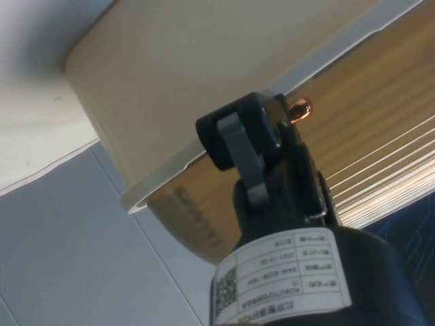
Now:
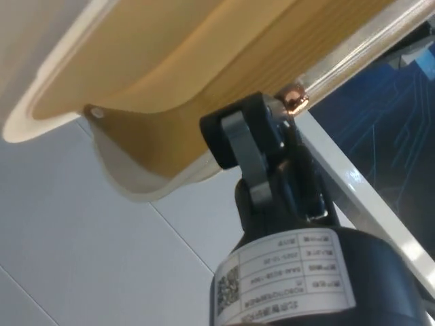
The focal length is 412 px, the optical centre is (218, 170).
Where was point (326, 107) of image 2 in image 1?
hidden
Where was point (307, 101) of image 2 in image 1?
moved
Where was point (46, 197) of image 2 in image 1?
[72, 254]
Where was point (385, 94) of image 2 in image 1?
hidden
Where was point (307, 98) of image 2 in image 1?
moved
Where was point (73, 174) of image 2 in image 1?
[102, 235]
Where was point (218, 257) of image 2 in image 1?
out of view
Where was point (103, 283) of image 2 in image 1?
out of view
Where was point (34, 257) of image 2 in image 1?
[47, 313]
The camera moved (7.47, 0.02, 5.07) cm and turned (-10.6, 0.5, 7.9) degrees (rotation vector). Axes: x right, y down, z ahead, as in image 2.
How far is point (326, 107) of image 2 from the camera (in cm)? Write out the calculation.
Match in image 1: hidden, so can't triangulate
Estimated depth ~ 241.9 cm
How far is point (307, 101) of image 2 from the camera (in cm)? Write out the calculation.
Match in image 1: it moved, so can't triangulate
Estimated depth ~ 31.8 cm
